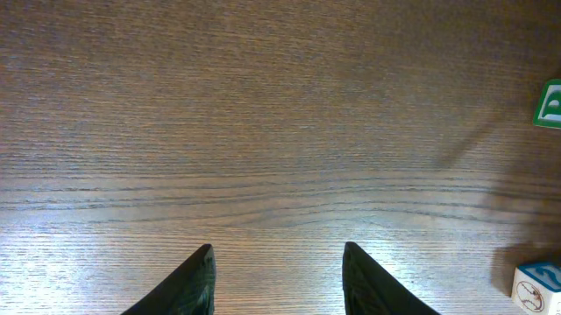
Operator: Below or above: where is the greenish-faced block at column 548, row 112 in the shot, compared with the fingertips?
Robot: above
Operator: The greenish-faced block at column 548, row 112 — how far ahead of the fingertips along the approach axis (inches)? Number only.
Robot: 4.3
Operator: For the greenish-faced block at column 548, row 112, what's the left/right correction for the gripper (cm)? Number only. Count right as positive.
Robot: 17.6
